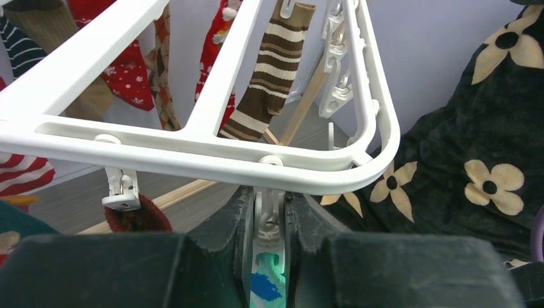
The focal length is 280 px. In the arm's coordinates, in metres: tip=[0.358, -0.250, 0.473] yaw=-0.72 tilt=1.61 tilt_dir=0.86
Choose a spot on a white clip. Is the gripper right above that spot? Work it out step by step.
White clip: pixel (267, 232)
Spot straight below the gripper: (267, 188)
Gap right in the picture ~ -0.001 m
Gap up in the picture ~ -0.026 m
Picture right, in the arm's axes = (cos(yaw), sin(yaw)) = (cos(-0.72), sin(-0.72)) = (0.752, -0.659)
Picture up, in the arm's axes = (-sin(yaw), cos(yaw)) = (0.659, 0.752)
Move = gap right * picture right + gap up * picture up = -0.001 * (0.752, -0.659) + (-0.026) * (0.659, 0.752) = (-0.018, -0.019) m
Goal = tip + move = (0.358, -0.250) + (-0.018, -0.019) = (0.340, -0.269) m
Length of the move = sqrt((-0.018)**2 + (-0.019)**2) = 0.026 m
Lined up (within 0.02 m)? 0.026 >= 0.02, so no
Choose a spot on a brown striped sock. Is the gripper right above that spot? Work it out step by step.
Brown striped sock: pixel (269, 77)
Spot straight below the gripper: (267, 188)
Gap right in the picture ~ 0.027 m
Gap up in the picture ~ 0.300 m
Picture right, in the arm's axes = (cos(yaw), sin(yaw)) = (cos(-0.72), sin(-0.72)) = (0.752, -0.659)
Picture up, in the arm's axes = (-sin(yaw), cos(yaw)) = (0.659, 0.752)
Move = gap right * picture right + gap up * picture up = 0.027 * (0.752, -0.659) + 0.300 * (0.659, 0.752) = (0.218, 0.208) m
Goal = tip + move = (0.358, -0.250) + (0.218, 0.208) = (0.576, -0.042) m
Length of the move = sqrt(0.218**2 + 0.208**2) = 0.301 m
Lined up (within 0.02 m)? 0.301 >= 0.02, so no
